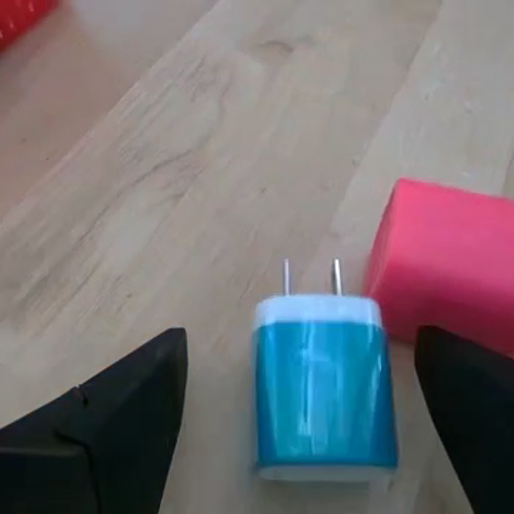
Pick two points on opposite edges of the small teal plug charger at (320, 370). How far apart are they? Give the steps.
True size ~ 2.7 cm
Edges: (256, 372), (388, 368)
Size in pixels = sqrt((388 - 256)**2 + (372 - 368)**2) = 132 px
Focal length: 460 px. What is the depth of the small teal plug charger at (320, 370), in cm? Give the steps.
Depth = focal length * true size / size in pixels = 460 * 2.7 / 132 = 9.4 cm
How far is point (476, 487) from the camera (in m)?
0.08
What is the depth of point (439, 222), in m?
0.11
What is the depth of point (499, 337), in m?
0.11
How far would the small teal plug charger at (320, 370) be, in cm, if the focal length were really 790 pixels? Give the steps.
Depth = focal length * true size / size in pixels = 790 * 2.7 / 132 = 16.2 cm
